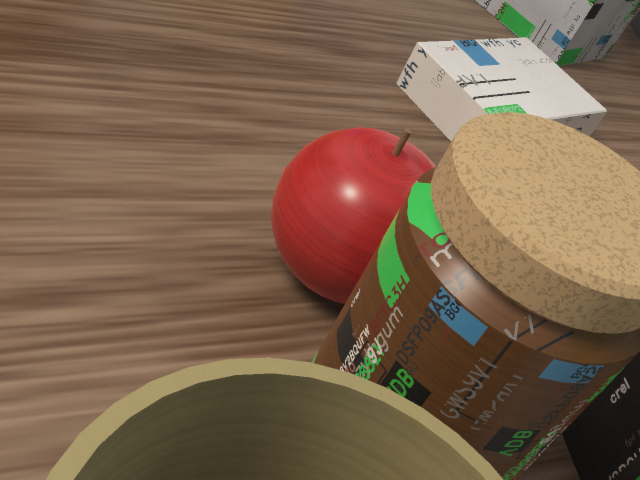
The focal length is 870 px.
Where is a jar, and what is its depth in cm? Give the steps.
Pixel: (502, 287)
Edge pixels: (395, 216), (631, 359)
Span in the image = sqrt((631 - 395)^2 + (359 - 216)^2) = 276 px
Real span: about 6.2 cm
Depth = focal length * real span / span in the image = 870 * 6.2 / 276 = 19.5 cm
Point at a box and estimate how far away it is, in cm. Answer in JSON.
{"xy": [493, 84], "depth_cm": 43.4}
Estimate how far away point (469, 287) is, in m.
0.18
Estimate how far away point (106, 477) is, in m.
0.12
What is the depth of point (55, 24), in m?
0.38
